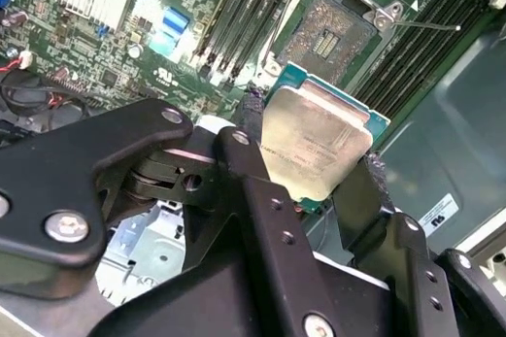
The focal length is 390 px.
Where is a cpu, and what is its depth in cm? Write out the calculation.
Pixel: (313, 139)
Endpoints: (265, 104), (352, 169)
Apparent size = sqrt((352 - 265)^2 + (169 - 104)^2) = 109 px
Physical size ≈ 4.3 cm
Distance = focal length * physical size / apparent size = 390 * 4.3 / 109 = 15.4 cm
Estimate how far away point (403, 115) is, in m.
0.31
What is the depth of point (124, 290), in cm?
32.6
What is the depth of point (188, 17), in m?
0.28
